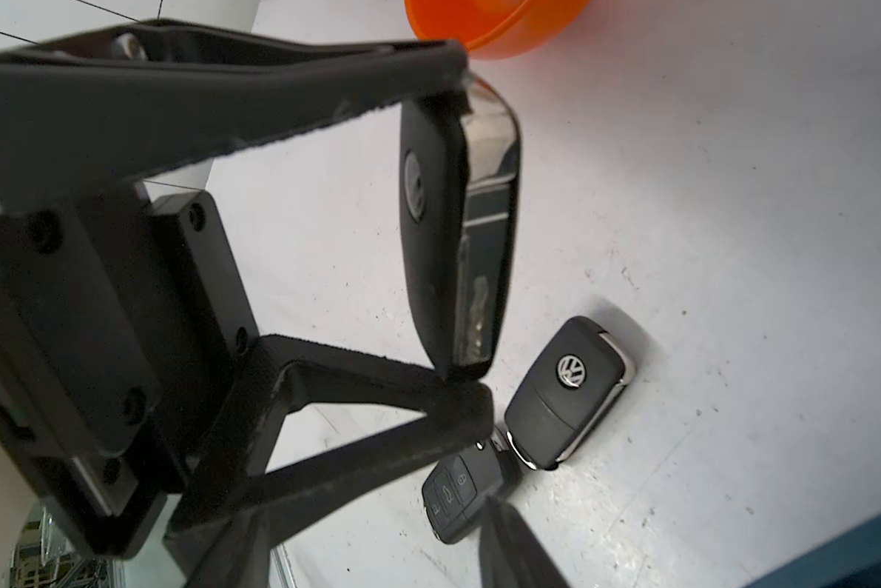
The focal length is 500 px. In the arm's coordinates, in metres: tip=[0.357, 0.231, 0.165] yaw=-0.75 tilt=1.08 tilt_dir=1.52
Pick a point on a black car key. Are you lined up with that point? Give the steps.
Black car key: pixel (583, 371)
Going straight down, the gripper lands at: (371, 535)
Gap right in the picture ≈ -0.027 m, after correcting for the viewing angle (in raw pixels, the point is right of the landing spot)
Gap up in the picture ≈ 0.035 m
Picture right, in the arm's axes = (cos(yaw), sin(yaw)) = (cos(-0.75), sin(-0.75)) = (0.732, -0.682)
Picture up, in the arm's axes = (-sin(yaw), cos(yaw)) = (0.682, 0.732)
Move = gap right × picture right + gap up × picture up = -0.027 × (0.732, -0.682) + 0.035 × (0.682, 0.732) = (0.004, 0.044) m
Target = tip + move = (0.357, 0.231) + (0.004, 0.044) = (0.361, 0.275) m
Length of the move = √(0.004² + 0.044²) = 0.044 m
Lined up (within 0.02 m)? 0.044 ≥ 0.02, so no
